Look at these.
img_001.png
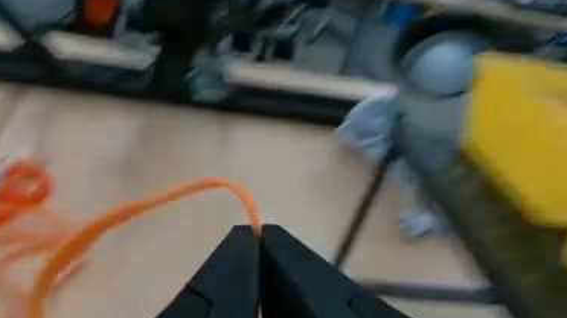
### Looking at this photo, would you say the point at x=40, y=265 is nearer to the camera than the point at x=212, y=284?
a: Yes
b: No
b

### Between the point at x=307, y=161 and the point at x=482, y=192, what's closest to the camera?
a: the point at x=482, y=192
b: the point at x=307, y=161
a

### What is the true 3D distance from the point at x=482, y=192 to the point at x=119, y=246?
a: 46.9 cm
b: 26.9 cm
b

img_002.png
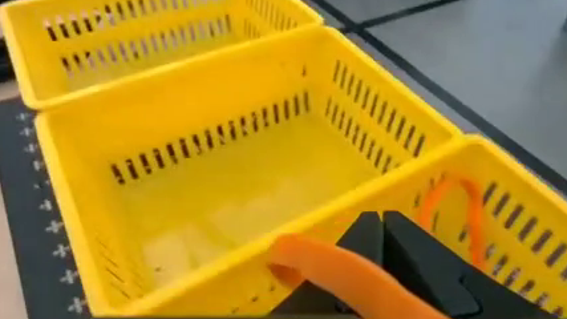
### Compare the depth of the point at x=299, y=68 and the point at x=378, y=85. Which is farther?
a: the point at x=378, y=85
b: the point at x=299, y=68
b

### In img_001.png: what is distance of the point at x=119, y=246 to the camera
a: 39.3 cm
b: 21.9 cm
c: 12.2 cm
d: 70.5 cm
a

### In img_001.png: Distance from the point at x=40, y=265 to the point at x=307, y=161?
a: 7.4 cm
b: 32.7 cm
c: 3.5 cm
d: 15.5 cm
b

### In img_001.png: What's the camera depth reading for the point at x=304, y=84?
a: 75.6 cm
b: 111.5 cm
a

